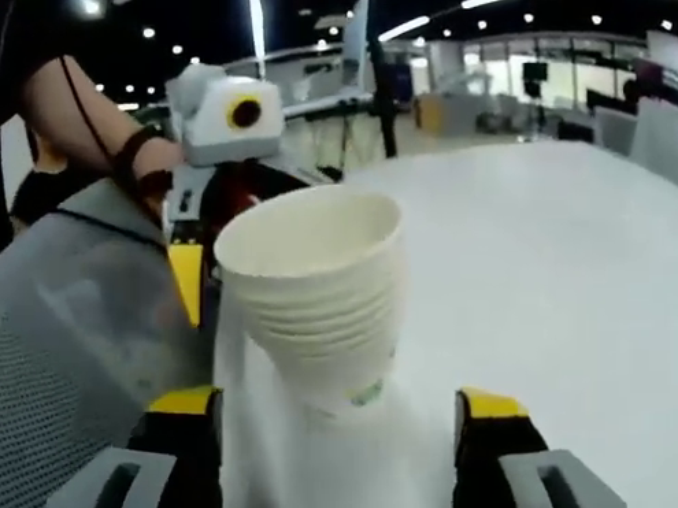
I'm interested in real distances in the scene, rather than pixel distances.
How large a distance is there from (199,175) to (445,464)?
241mm

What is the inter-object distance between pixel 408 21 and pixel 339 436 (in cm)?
603.4

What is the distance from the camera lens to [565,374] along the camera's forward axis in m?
0.135

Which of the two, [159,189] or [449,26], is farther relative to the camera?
[449,26]

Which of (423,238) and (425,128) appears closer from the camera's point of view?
(423,238)

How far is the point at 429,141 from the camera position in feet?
14.134

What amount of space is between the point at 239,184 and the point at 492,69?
563.4cm

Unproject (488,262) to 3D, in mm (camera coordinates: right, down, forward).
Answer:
(143, 7, 253)

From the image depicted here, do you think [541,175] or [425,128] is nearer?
[541,175]

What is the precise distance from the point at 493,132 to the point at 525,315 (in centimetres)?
535.8

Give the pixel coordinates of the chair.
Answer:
[33, 356]

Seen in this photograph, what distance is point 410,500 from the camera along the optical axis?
9.9 cm

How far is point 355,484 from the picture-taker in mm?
112

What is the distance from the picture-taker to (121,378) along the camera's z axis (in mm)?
147

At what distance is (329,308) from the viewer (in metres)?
0.084

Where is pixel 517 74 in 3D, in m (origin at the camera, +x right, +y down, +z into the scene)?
(3.138, -3.207, 3.698)

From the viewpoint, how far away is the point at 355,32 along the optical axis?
0.516 metres

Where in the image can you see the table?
(593,286)

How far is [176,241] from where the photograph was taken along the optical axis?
0.506ft
